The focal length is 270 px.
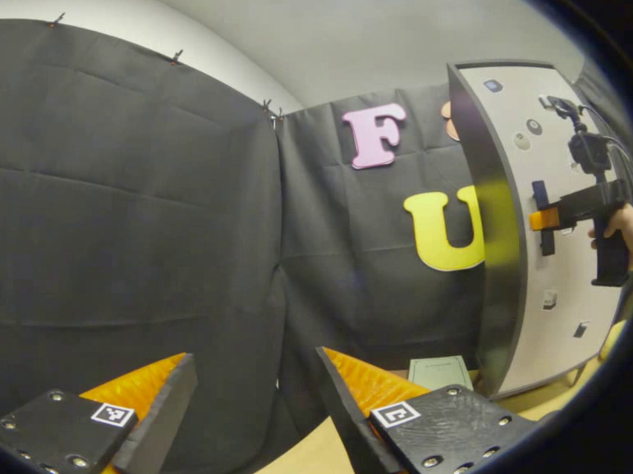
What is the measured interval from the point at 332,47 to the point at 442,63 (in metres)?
1.126

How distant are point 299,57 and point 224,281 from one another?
7.670 ft

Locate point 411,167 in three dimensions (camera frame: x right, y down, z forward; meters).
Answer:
(0.399, -0.305, 0.986)

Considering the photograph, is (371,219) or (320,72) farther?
(320,72)

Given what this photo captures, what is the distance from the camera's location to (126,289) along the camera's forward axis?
1.647ft

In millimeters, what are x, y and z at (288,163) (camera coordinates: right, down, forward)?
(-121, -389, 1176)

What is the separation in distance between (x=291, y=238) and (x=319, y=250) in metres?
0.134

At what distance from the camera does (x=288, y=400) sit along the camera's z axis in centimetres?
100.5

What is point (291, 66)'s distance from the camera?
2.026 metres

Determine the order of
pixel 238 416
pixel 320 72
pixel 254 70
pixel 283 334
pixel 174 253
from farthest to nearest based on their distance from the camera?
1. pixel 320 72
2. pixel 254 70
3. pixel 283 334
4. pixel 238 416
5. pixel 174 253

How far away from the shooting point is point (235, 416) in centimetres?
73.5

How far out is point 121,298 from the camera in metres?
0.486

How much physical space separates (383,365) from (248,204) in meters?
0.920

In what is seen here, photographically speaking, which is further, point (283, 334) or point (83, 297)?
point (283, 334)

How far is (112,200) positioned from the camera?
19.28 inches

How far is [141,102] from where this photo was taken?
1.866 feet

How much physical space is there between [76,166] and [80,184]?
0.052 m

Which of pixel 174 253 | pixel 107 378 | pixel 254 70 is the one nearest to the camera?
pixel 107 378

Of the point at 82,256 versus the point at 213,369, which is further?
the point at 213,369

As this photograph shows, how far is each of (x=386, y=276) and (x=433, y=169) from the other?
0.508 metres

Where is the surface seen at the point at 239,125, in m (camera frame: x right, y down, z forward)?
(-0.320, -0.564, 1.021)

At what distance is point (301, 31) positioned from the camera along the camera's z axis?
5.072 feet

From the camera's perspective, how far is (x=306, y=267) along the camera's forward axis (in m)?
1.057
